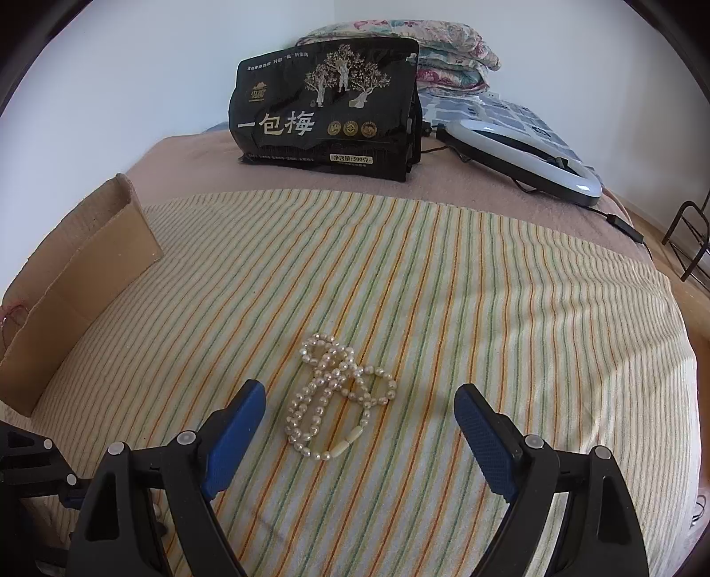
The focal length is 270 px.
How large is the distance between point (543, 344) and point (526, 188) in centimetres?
22.1

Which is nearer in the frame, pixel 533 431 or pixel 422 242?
pixel 533 431

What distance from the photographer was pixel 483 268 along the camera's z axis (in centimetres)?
16.8

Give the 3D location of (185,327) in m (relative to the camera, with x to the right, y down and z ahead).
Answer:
(-0.109, 0.012, 0.150)

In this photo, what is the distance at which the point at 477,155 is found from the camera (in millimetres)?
261

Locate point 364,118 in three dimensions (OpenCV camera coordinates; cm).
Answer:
(0.8, -18.3, 21.7)

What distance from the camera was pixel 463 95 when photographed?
27.39 inches

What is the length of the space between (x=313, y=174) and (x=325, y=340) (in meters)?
0.206

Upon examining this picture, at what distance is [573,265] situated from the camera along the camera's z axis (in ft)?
0.559

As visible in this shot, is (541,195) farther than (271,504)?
Yes

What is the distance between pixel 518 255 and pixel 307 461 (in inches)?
7.56

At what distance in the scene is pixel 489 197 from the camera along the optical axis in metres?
0.235

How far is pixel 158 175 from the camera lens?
1.092ft

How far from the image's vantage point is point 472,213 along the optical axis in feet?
0.680

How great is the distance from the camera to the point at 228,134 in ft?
1.354

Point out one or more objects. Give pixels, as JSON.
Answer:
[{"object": "pearl necklace", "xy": [335, 395]}]

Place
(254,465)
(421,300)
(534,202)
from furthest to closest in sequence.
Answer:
1. (534,202)
2. (421,300)
3. (254,465)

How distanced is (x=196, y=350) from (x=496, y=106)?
1179mm
